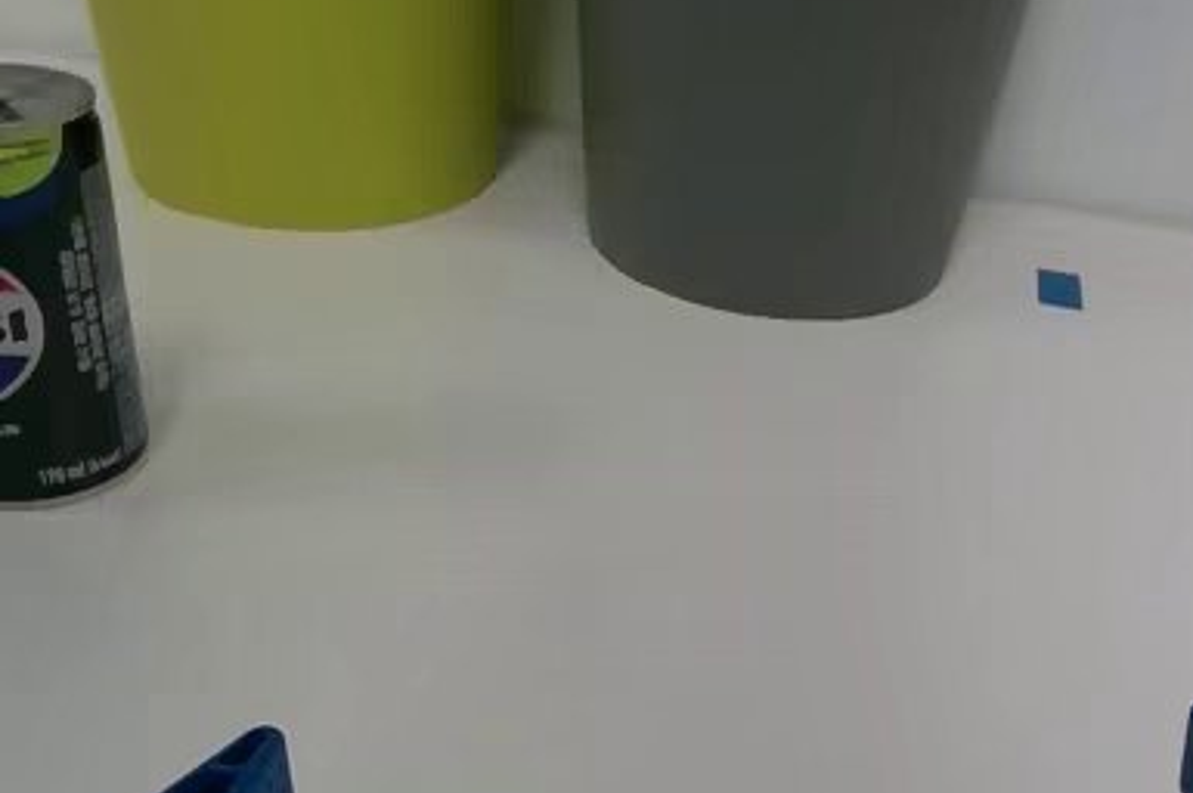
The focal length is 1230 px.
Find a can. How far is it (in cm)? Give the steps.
Location: (63, 289)
Opposite edges: (74, 75), (74, 494)
Apparent size = 494 − 75 = 419 px
True size ≈ 10.7 cm
Depth = focal length × true size ÷ apparent size = 1230 × 10.7 ÷ 419 = 31.4 cm
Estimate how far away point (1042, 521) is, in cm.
36.9
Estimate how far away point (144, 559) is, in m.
0.308
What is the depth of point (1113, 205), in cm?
61.5
